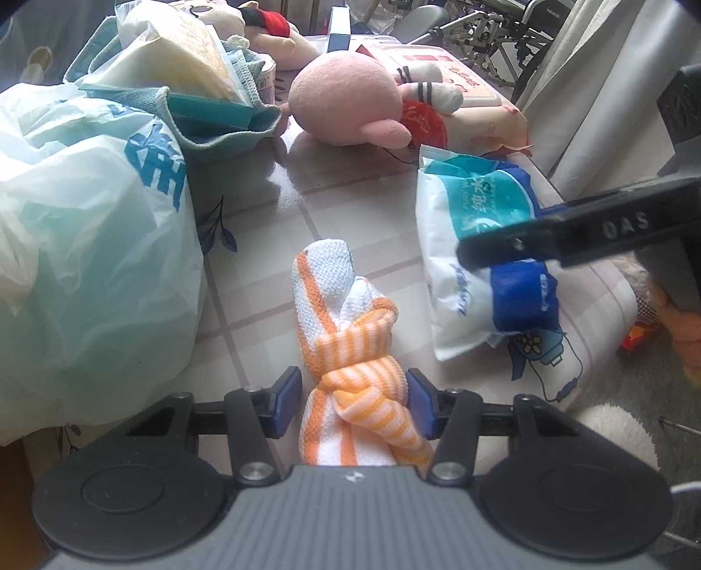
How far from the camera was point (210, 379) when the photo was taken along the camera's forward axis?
0.165m

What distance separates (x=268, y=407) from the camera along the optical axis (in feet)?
0.329

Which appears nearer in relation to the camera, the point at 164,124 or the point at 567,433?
the point at 567,433

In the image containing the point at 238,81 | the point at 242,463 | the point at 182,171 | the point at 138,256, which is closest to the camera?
the point at 242,463

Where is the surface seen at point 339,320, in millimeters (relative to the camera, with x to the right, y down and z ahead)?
(-6, 9, 135)

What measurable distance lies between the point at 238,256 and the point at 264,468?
16.3cm

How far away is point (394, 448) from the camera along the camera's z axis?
12.0cm

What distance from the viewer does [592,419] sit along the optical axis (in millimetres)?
200

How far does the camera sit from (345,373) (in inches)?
4.92

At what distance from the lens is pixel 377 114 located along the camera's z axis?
20.8cm

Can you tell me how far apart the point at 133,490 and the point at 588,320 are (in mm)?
290

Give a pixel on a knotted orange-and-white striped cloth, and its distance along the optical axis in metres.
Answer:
(350, 350), 0.129 metres

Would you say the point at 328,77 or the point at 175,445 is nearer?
the point at 175,445

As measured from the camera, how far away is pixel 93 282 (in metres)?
0.077

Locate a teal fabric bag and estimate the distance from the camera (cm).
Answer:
(210,114), 16.8 cm

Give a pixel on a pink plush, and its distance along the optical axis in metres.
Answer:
(350, 105), 0.202 metres

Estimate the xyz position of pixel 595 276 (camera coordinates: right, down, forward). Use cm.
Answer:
(21.8, -2.0, 23.7)

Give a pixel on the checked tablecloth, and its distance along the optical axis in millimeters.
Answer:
(272,245), 208 millimeters

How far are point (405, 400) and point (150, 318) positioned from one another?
10.4 cm

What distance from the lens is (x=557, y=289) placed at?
223 mm

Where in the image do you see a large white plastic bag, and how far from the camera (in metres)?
(88,236), 0.071 metres

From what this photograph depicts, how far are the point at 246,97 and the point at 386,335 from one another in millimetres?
181
